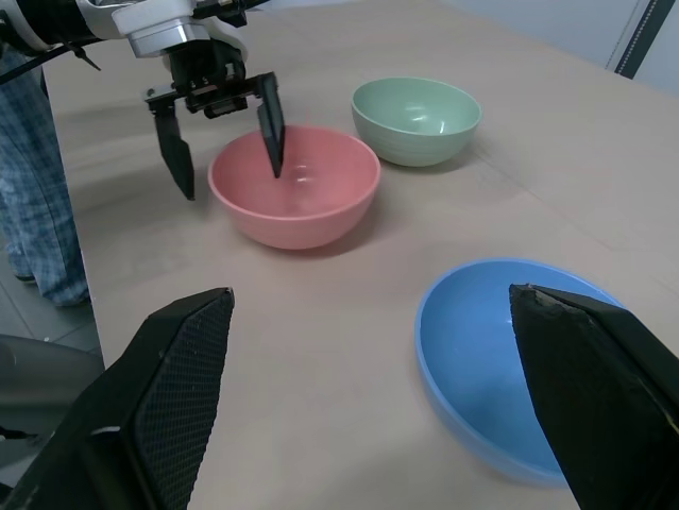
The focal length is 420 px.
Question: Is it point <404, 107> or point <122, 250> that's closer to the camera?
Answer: Point <122, 250> sits closer.

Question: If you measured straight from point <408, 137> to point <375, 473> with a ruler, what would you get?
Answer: Estimated: 272 mm.

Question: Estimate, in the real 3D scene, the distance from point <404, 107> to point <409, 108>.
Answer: Around 7 mm.

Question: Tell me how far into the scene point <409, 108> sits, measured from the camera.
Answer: Roughly 467 mm from the viewpoint.

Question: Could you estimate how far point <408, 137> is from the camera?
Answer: Estimated at 374 mm.

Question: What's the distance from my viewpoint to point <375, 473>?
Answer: Looks like 215 mm.

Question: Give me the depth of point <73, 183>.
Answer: About 381 mm from the camera.

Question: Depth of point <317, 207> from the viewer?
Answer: It's 365 mm away.

